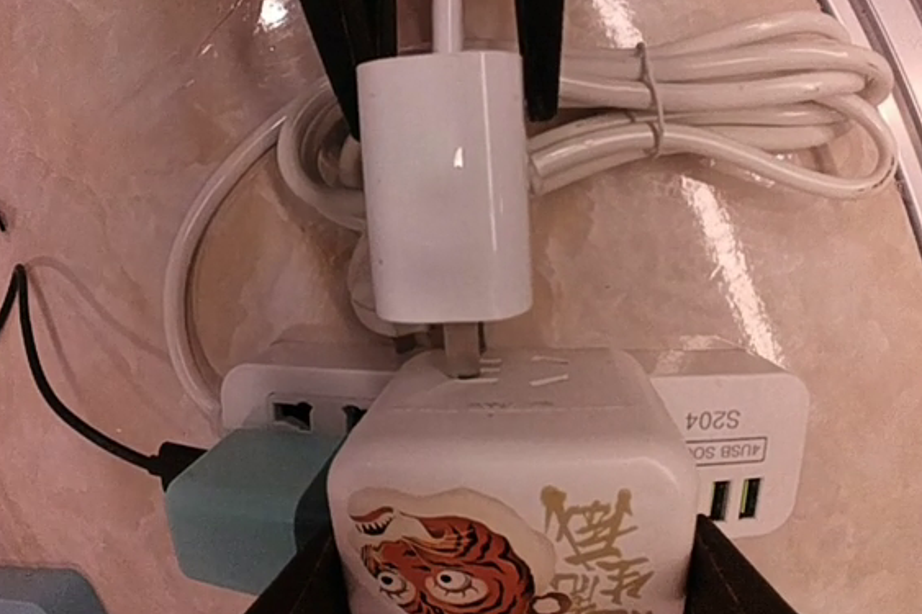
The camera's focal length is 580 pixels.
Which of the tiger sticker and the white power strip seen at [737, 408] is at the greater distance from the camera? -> The white power strip is the more distant one.
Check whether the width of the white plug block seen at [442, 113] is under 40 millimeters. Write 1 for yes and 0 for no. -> 1
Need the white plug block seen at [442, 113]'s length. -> Best guess, 41 millimeters.
